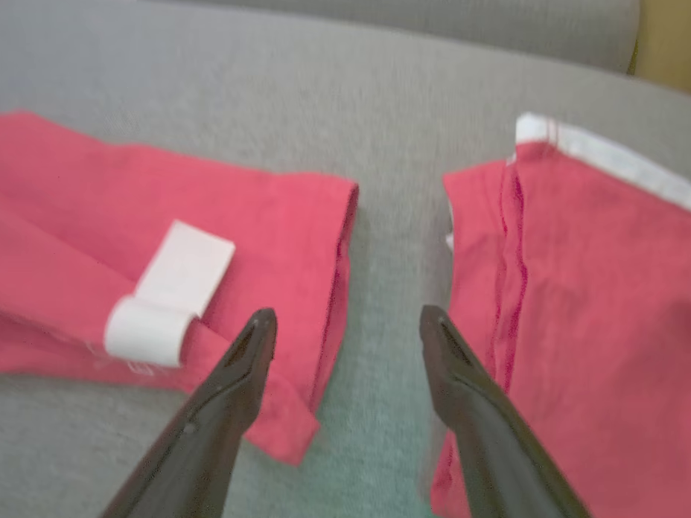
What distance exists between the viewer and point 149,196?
0.167 metres

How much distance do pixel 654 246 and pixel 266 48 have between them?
0.815ft

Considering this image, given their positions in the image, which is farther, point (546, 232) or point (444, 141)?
point (444, 141)

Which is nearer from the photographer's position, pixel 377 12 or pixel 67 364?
pixel 67 364

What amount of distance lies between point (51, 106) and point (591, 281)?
0.967 feet

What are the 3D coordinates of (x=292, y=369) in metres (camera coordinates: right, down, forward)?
(-0.020, 0.042, 0.136)

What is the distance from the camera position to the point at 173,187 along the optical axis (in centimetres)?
17.1

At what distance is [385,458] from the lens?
142 millimetres

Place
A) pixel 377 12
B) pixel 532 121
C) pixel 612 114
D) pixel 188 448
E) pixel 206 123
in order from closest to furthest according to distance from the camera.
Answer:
pixel 188 448 → pixel 532 121 → pixel 206 123 → pixel 612 114 → pixel 377 12

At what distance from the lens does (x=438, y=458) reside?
14.2cm

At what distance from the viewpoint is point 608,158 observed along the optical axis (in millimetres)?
159

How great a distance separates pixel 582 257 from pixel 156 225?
0.173m

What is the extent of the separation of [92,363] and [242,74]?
0.189 meters

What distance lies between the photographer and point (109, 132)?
0.679ft

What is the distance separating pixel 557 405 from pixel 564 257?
0.053m

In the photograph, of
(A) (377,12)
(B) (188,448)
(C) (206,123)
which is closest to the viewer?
(B) (188,448)

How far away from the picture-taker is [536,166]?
6.03 inches

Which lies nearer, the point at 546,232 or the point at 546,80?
the point at 546,232

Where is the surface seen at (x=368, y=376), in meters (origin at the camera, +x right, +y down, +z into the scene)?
(0.010, 0.051, 0.154)

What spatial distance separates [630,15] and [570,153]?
34.7 cm

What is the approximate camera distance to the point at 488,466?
62 mm

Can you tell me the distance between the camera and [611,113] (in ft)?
0.820

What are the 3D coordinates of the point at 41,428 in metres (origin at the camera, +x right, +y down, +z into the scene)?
(-0.125, 0.069, 0.140)
